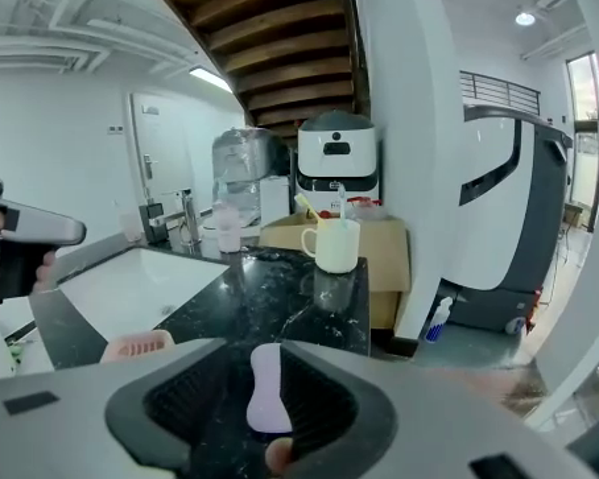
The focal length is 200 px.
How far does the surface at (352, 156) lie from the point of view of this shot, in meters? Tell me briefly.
The depth is 1.22 metres.
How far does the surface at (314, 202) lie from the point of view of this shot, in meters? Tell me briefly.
The depth is 1.32 metres.
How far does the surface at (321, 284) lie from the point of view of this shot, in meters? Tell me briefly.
The depth is 0.37 metres.
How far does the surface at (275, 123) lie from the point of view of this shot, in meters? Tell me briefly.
The depth is 2.28 metres.
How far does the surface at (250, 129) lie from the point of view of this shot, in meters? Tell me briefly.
The depth is 1.40 metres.
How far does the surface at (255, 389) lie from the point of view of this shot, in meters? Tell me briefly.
The depth is 0.16 metres.
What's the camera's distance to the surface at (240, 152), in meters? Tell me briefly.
About 1.43 metres from the camera.
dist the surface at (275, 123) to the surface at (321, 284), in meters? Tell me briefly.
Close to 2.47 metres.
